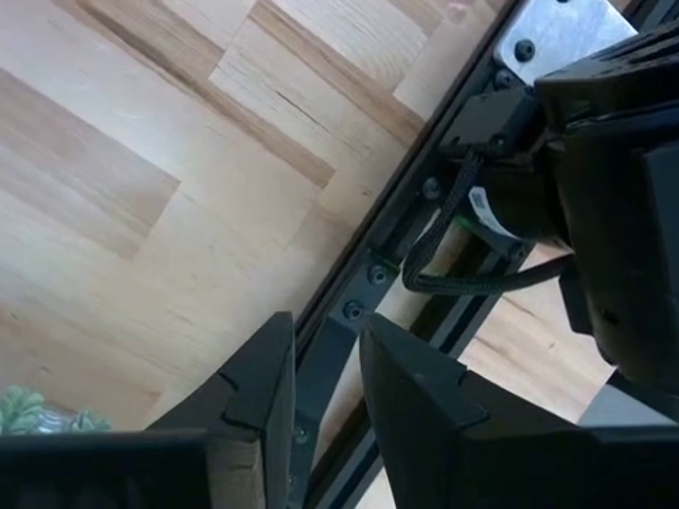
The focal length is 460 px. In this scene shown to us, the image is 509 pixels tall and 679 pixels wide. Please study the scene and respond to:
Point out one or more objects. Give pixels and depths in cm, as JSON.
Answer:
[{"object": "green spiky plant ball", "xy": [14, 410], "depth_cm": 14.0}]

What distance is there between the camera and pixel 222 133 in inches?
8.02

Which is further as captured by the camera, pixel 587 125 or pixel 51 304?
pixel 51 304

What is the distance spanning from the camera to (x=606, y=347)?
4.83 inches

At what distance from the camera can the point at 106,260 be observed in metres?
0.200

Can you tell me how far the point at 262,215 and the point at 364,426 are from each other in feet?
0.400

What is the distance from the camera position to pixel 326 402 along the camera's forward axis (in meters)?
0.199

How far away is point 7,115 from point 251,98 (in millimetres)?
102

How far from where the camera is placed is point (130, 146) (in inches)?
7.62

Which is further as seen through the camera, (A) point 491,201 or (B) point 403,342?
(A) point 491,201

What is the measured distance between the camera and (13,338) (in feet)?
0.637

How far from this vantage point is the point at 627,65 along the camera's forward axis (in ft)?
0.335

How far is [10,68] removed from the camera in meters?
0.174

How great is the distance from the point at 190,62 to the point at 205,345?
131 mm

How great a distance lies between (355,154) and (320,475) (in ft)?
0.549

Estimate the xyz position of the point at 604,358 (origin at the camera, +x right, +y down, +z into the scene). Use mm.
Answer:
(68, 27, 126)

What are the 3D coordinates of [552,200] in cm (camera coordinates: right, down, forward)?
(6.7, -1.7, 15.3)

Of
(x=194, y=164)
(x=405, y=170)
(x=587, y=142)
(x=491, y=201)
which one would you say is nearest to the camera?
(x=587, y=142)
